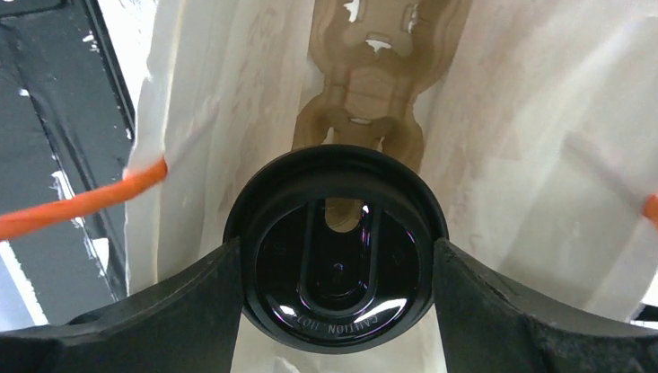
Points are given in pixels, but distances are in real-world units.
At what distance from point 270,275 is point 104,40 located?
28.8 cm

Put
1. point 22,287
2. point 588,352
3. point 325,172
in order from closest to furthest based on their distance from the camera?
1. point 588,352
2. point 325,172
3. point 22,287

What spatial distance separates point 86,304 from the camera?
13.96 inches

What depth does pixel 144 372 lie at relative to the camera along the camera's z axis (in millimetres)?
72

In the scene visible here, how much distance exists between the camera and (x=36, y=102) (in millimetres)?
319

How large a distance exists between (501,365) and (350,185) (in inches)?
2.72

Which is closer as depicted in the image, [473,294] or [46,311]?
[473,294]

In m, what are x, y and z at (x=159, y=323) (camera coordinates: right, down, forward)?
(-0.034, 0.027, 0.078)

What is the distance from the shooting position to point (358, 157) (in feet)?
0.455

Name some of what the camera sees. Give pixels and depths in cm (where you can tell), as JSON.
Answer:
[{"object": "white paper bag", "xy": [513, 139]}, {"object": "glossy sip lid", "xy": [337, 265], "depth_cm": 14.3}, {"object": "brown pulp carrier", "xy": [373, 76]}]

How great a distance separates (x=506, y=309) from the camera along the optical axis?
78mm

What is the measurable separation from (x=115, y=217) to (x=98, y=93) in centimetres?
10.7

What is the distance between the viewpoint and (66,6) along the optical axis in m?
0.312

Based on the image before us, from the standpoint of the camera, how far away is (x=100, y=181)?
1.114 feet

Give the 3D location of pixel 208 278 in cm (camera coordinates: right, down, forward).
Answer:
(-3.3, 2.5, 10.5)

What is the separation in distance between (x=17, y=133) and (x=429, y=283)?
0.348m

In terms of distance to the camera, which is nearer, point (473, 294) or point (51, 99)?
point (473, 294)

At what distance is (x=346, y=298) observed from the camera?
14.3 cm
